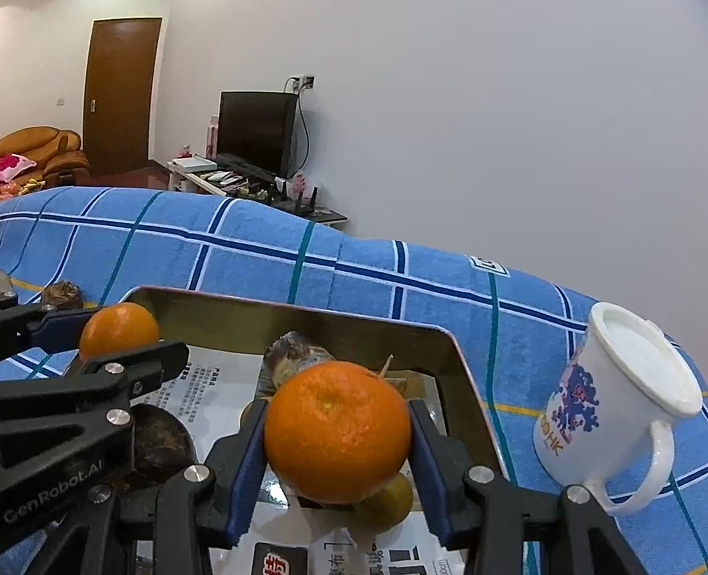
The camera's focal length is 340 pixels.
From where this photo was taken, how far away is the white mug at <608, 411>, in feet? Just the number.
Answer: 0.4
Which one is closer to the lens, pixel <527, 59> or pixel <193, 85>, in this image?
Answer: pixel <527, 59>
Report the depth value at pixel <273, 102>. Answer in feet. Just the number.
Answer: 5.1
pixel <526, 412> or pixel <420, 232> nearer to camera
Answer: pixel <526, 412>
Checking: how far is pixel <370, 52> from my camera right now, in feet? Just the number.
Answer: 4.1
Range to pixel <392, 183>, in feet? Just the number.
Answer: 4.5
